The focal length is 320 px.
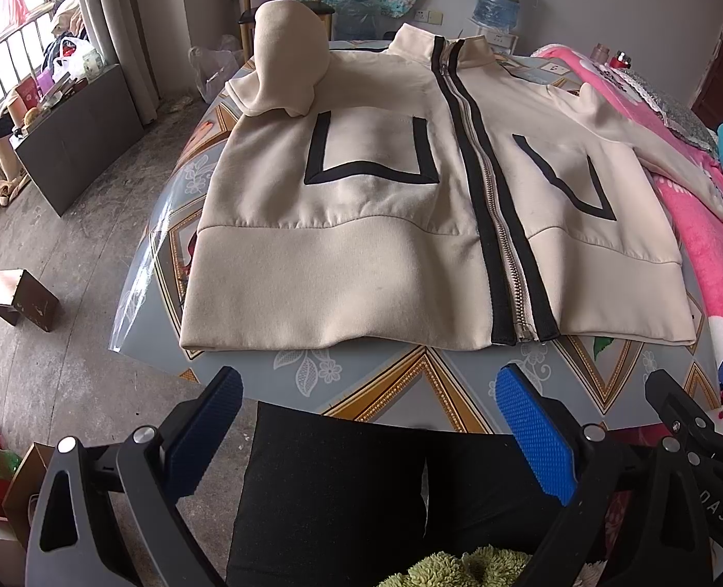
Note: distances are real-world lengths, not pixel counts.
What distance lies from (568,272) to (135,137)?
1.629 meters

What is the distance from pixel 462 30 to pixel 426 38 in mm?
1684

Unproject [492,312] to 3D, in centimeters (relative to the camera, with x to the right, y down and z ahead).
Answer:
(8.2, 1.2, 18.8)

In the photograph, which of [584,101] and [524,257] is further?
[584,101]

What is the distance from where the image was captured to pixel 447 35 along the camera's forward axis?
1.465 metres

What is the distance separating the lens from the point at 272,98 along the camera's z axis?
0.268 m

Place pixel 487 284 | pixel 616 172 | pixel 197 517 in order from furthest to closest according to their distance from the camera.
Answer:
pixel 197 517 → pixel 616 172 → pixel 487 284

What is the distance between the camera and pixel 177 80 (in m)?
1.205

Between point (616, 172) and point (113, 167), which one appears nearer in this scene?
point (616, 172)

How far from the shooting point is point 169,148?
1.030 metres

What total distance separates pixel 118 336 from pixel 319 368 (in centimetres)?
16.5

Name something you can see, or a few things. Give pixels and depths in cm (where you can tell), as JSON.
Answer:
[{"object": "patterned table", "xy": [419, 377], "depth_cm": 18.4}, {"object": "cream zip-up jacket", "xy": [368, 243], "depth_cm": 20.7}, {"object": "small brown box", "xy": [22, 299]}]

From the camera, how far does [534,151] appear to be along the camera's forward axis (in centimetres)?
28.5

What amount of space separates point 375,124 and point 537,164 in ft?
0.563

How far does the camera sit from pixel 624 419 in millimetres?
165

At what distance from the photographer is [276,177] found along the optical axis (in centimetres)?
24.7

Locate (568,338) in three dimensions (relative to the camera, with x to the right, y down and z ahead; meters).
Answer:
(0.150, 0.034, 0.193)

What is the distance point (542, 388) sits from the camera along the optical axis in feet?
0.584
